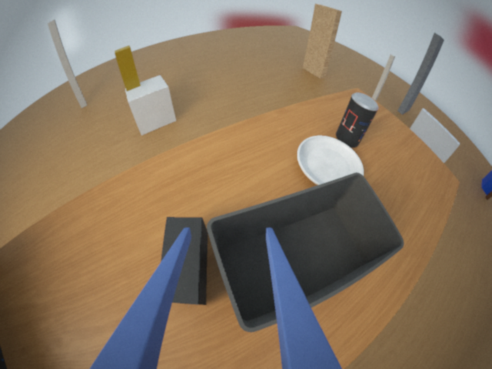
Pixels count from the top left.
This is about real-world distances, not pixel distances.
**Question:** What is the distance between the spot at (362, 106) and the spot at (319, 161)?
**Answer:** 15.1 centimeters

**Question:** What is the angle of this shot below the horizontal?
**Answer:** 56 deg

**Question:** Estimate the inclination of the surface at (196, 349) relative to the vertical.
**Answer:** 90 deg

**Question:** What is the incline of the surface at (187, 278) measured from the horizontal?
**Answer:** 0 deg

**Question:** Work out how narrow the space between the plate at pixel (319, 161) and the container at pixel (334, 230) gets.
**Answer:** 2.6 centimeters

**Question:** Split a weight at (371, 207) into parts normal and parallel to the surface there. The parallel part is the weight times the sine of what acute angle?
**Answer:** 90 deg

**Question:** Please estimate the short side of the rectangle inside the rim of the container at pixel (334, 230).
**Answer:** 11.7 centimeters

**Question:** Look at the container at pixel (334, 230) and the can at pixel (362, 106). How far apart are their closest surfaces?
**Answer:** 18.0 centimeters

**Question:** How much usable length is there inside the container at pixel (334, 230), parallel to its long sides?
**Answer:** 21.5 centimeters

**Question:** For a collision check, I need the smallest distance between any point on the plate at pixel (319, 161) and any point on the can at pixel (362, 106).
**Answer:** 1.0 centimeters

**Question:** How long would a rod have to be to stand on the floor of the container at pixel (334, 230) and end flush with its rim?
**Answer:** 10.1 centimeters

